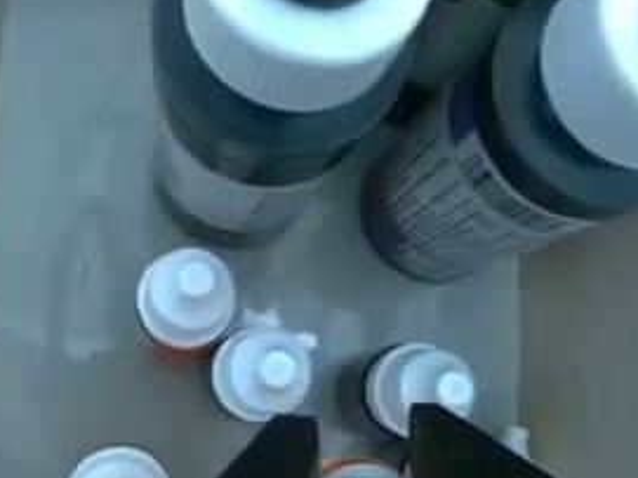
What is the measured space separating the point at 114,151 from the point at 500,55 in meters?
0.095

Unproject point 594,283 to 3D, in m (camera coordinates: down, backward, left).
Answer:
(0.009, -0.156, -0.056)

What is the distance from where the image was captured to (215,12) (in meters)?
0.083

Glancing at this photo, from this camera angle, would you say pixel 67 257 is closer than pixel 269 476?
No

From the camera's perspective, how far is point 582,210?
0.111 m

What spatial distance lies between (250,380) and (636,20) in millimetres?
80

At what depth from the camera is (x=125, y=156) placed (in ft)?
0.562

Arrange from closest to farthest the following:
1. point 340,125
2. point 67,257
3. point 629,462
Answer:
1. point 340,125
2. point 629,462
3. point 67,257

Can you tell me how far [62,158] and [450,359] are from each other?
0.313ft

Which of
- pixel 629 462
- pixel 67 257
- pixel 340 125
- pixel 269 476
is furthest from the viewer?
pixel 67 257

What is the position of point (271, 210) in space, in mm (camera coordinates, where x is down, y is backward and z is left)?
(-5, -137, 9)

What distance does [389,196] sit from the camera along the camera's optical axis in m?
0.158

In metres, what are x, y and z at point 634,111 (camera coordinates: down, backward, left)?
(-0.015, -0.091, -0.037)

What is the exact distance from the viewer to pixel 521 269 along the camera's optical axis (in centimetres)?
18.3

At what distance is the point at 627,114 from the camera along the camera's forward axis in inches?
3.63

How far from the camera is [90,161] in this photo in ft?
0.556

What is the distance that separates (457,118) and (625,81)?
35mm

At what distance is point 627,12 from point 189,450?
0.120 metres

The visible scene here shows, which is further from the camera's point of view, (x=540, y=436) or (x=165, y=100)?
(x=540, y=436)

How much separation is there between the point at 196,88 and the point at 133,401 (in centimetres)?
8.7

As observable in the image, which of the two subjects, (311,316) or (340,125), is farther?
(311,316)

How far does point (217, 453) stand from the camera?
16.2 cm

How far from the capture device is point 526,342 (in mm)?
179
